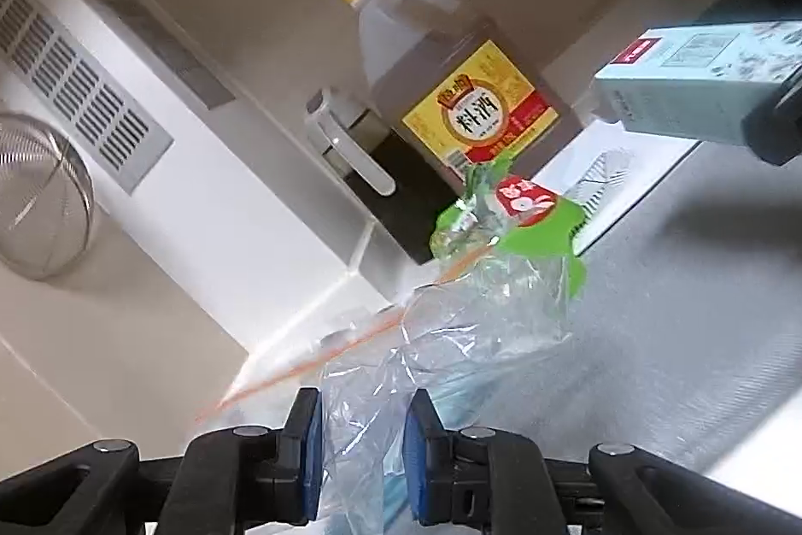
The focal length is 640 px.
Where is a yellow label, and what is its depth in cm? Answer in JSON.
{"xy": [486, 111], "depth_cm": 54.5}
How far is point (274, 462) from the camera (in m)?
0.104
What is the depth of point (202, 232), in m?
0.594
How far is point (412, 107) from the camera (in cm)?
55.9
